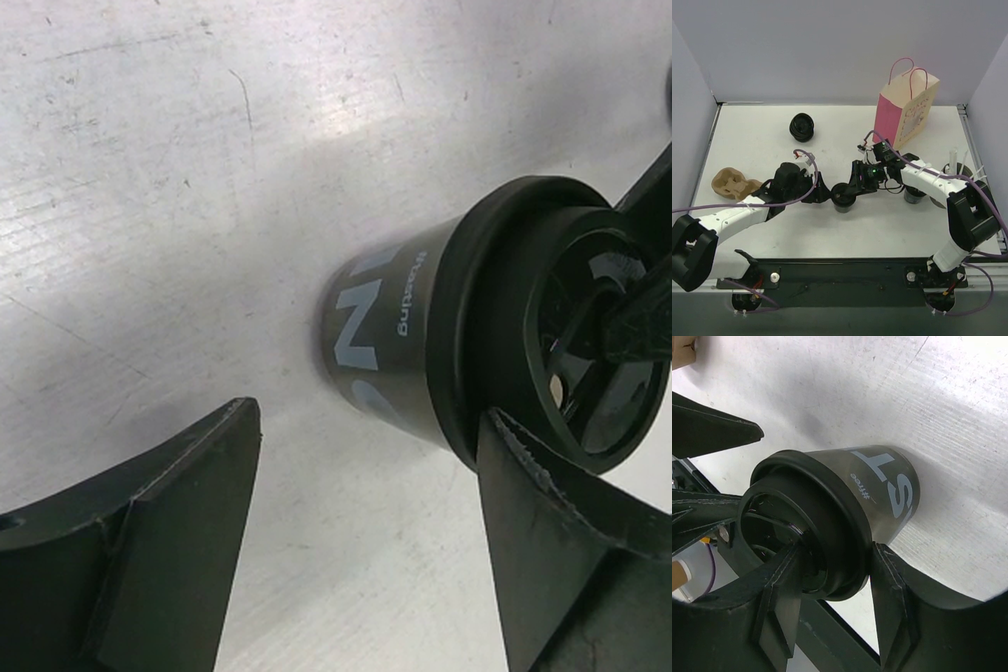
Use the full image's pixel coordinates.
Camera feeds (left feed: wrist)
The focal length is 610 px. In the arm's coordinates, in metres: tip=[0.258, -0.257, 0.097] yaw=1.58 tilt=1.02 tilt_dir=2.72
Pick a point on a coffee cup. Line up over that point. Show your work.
Coffee cup: at (390, 324)
Spot straight below the gripper: (244, 394)
Error right in the picture ≈ 0.017 m
Error up in the picture ≈ 0.024 m
Picture right, in the arm's axes = (cos(yaw), sin(yaw)) = (cos(1.58), sin(1.58)) = (-0.009, 1.000)
Picture up, in the arm's axes = (-sin(yaw), cos(yaw)) = (-1.000, -0.009)
Move = error right × picture right + error up × picture up = 0.017 × (-0.009, 1.000) + 0.024 × (-1.000, -0.009) = (-0.024, 0.017) m
New position = tip + move = (0.258, -0.257) + (-0.024, 0.017) = (0.234, -0.240) m
Distance to move = √((-0.024)² + 0.017²) = 0.029 m
Lined up already (within 0.02 m)? 0.029 ≥ 0.02, so no
